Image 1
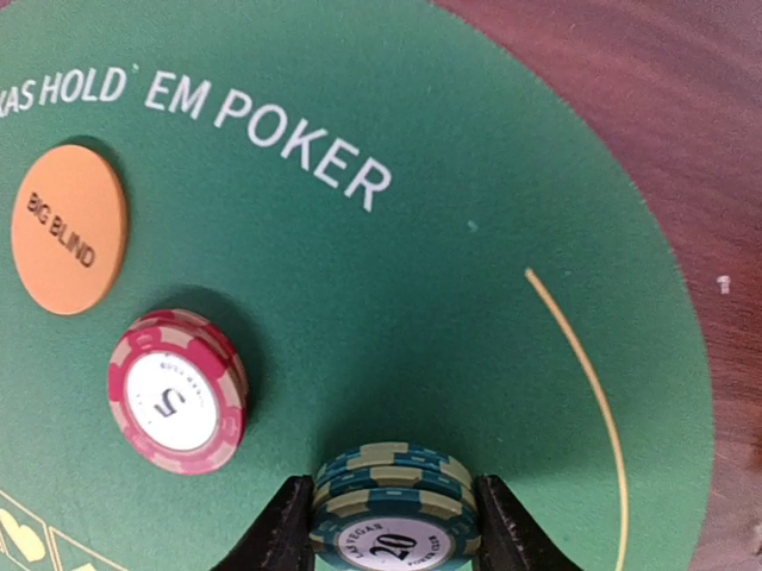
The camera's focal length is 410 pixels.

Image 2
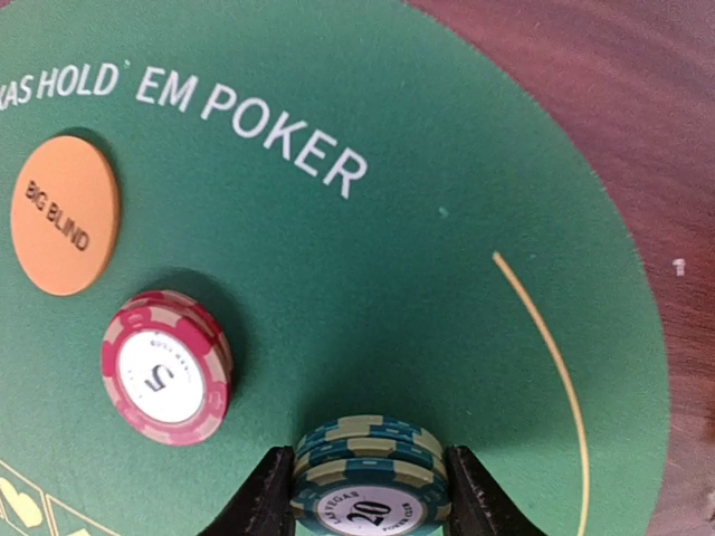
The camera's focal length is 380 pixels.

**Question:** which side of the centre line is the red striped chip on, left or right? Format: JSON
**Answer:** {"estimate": "left"}

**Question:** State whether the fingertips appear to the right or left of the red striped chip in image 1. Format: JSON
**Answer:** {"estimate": "right"}

